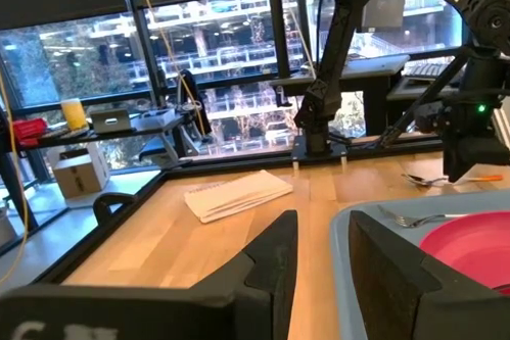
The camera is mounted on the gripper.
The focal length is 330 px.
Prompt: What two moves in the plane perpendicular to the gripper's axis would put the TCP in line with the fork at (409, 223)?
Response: Right: 16.1 cm, down: 18.7 cm

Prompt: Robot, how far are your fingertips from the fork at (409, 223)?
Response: About 41.1 cm

